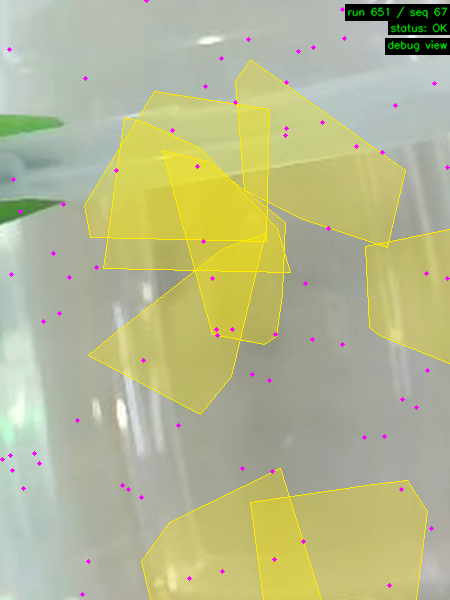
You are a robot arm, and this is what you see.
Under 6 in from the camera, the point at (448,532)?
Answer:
No.
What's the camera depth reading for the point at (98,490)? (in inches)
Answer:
Maybe 16.6 in.
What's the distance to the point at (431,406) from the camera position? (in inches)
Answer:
Approximately 14.5 in.
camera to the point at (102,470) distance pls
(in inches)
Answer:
It's about 16.6 in away.
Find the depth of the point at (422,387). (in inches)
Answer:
Somewhere near 14.5 in.
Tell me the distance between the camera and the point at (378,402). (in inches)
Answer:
The point at (378,402) sits about 14.8 in away.
